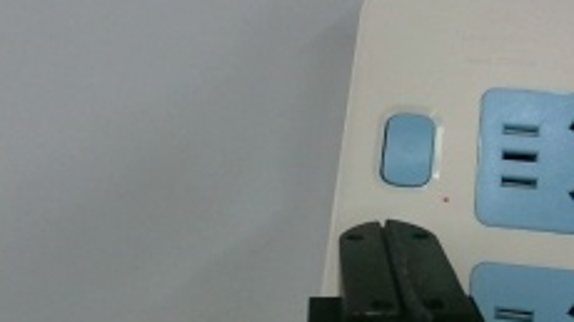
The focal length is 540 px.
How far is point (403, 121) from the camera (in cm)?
13.0
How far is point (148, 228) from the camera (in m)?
0.160
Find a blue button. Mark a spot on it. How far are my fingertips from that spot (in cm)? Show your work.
Where the fingertips would meet: at (388, 260), depth: about 11.2 cm
Blue button: at (405, 153), depth: about 12.7 cm
Ahead = object depth - fingertip depth = 12.7 - 11.2 = 1.5 cm
Right of the fingertips: about 0.5 cm
Down from the fingertips: about -2.4 cm
Straight-line distance = sqrt(ahead^2 + right^2 + down^2) = sqrt(1.5^2 + 0.5^2 + (-2.4)^2) = 2.9 cm
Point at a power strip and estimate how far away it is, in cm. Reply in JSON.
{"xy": [520, 43], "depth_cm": 13.3}
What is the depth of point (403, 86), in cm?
13.3
